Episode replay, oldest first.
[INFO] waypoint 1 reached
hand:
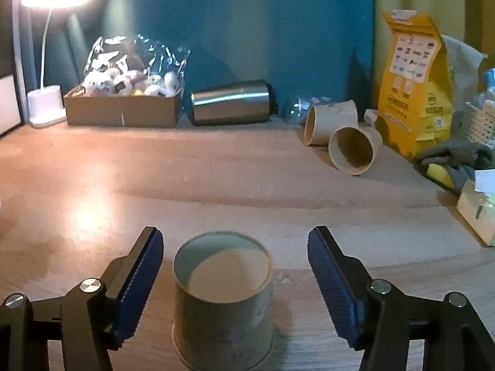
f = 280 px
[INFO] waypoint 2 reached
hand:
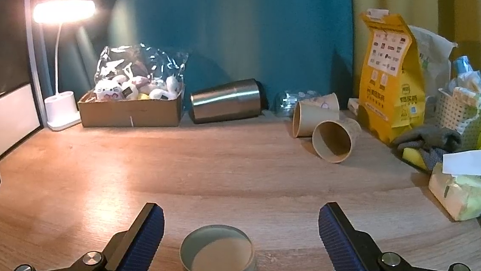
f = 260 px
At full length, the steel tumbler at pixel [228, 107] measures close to 161 millimeters.
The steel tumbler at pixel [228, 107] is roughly 81 millimeters across.
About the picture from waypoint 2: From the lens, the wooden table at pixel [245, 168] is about 420 millimeters away.
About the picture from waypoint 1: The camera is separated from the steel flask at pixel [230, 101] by 534 millimeters.
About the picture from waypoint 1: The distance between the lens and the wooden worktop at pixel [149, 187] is 347 millimeters.
